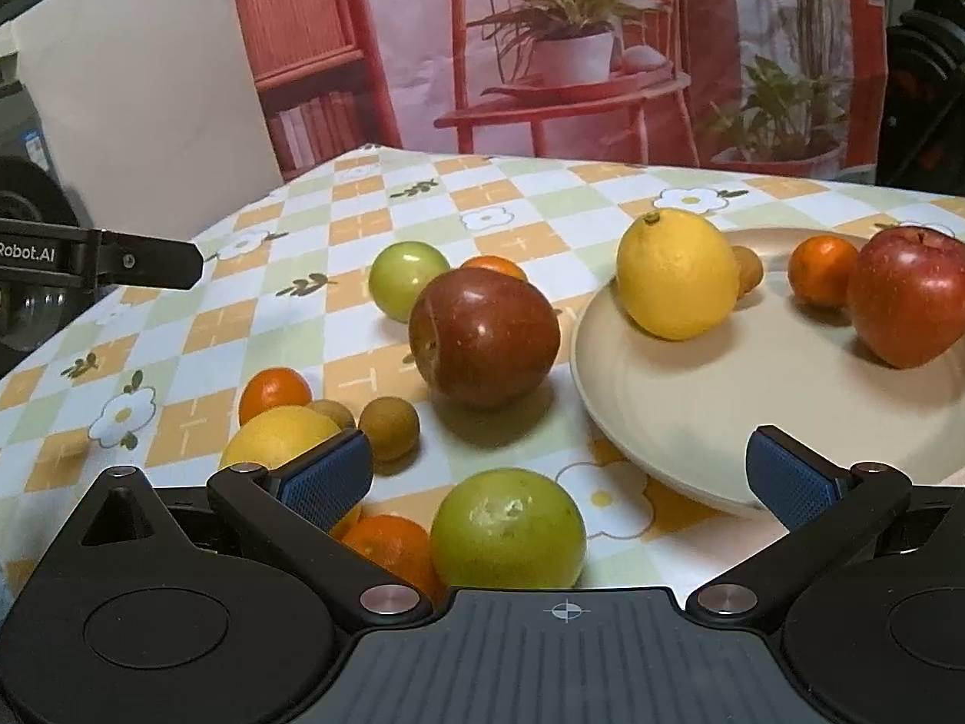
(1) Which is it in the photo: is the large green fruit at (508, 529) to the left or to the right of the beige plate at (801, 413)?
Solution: left
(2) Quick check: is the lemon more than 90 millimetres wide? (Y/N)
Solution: N
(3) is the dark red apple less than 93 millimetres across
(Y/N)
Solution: Y
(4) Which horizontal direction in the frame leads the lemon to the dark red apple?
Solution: left
